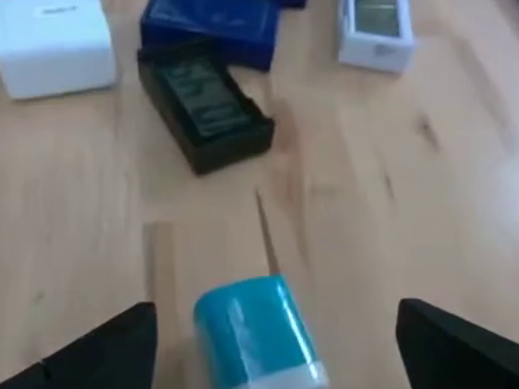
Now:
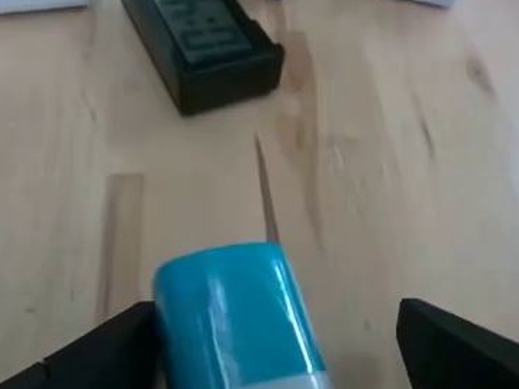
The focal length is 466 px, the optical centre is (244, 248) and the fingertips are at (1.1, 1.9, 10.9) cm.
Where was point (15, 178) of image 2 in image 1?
[71, 230]
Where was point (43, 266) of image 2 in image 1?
[102, 298]
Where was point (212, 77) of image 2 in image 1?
[220, 147]
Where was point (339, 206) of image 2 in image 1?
[323, 241]
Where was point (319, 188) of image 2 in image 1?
[307, 227]
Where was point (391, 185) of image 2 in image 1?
[362, 223]
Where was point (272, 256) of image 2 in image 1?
[277, 285]
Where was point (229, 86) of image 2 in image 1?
[234, 153]
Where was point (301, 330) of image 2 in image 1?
[301, 334]
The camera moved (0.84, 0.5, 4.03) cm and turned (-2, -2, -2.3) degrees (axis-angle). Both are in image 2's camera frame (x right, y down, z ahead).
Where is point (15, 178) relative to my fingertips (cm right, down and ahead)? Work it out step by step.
In image 1: (71, 230)
Lens distortion: small
Corrected for the turn = (71, 230) rotated by (2, 2, 2.3) degrees = (90, 207)
Disparity in x = 90 - 15 = 75 px
Pixels from centre = 90 - 244 = -154 px
Depth = (focal length * move right - pixels from centre * move ahead) / disparity = (466 * 0.84 - (-154) * 4.03) / 75 = (391.44 - (-620.62)) / 75 = 1012.06 / 75 = 13.5 cm
Right of the camera = (x - centre x) * depth / focal length = (15 - 244) * 13.5 / 466 = -6.6 cm
Down from the camera = (y - centre y) * depth / focal length = (178 - 248) * 13.5 / 466 = -2.0 cm
From the fingertips = (right, down, depth) - fingertips = (-6.6, -2.0, 13.5) - (1.1, 1.9, 10.9) = (-7.7, -3.9, 2.6) cm
Would the fingertips close on that exact spot? no
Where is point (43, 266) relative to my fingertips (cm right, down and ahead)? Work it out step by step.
In image 1: (102, 298)
Lens distortion: small
Corrected for the turn = (102, 298) rotated by (2, 2, 2.3) degrees = (118, 276)
Disparity in x = 118 - 43 = 75 px
Pixels from centre = 118 - 244 = -126 px
Depth = (focal length * move right - pixels from centre * move ahead) / disparity = (466 * 0.84 - (-126) * 4.03) / 75 = (391.44 - (-507.78)) / 75 = 899.22 / 75 = 12.0 cm
Right of the camera = (x - centre x) * depth / focal length = (43 - 244) * 12.0 / 466 = -5.2 cm
Down from the camera = (y - centre y) * depth / focal length = (266 - 248) * 12.0 / 466 = 0.5 cm
From the fingertips = (right, down, depth) - fingertips = (-5.2, 0.5, 12.0) - (1.1, 1.9, 10.9) = (-6.3, -1.4, 1.1) cm
Would the fingertips close on that exact spot? no
